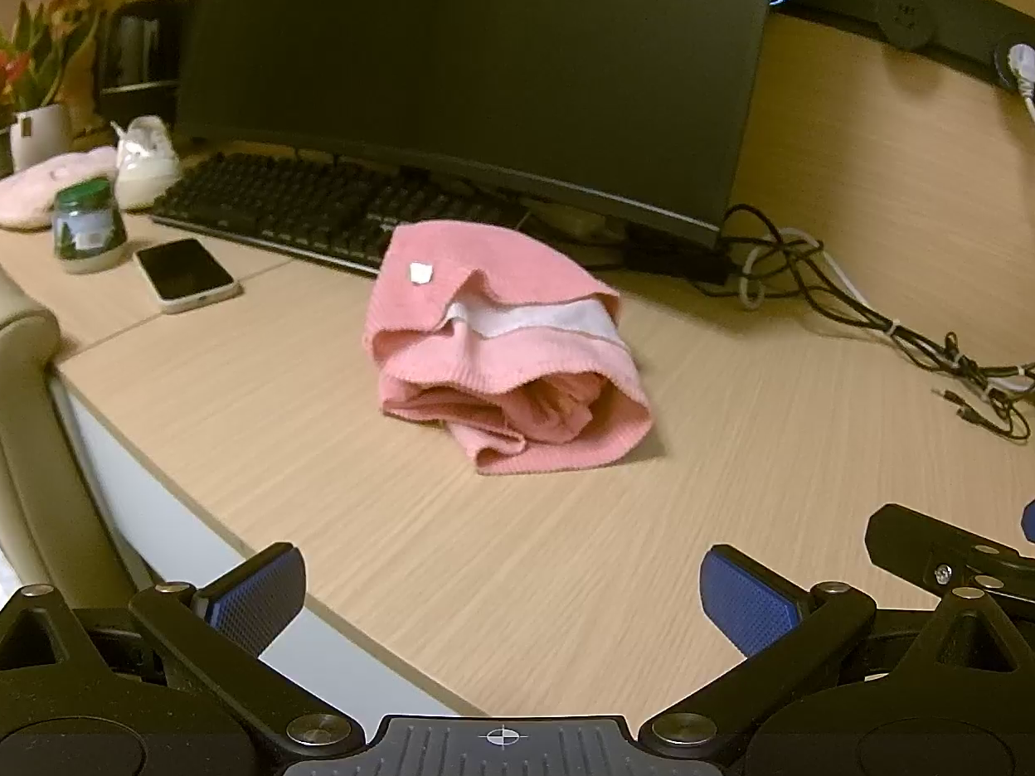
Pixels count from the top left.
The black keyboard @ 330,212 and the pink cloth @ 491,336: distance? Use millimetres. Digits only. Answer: 318
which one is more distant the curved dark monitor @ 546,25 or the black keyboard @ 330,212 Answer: black keyboard
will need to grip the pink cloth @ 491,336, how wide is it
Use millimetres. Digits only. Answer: 155
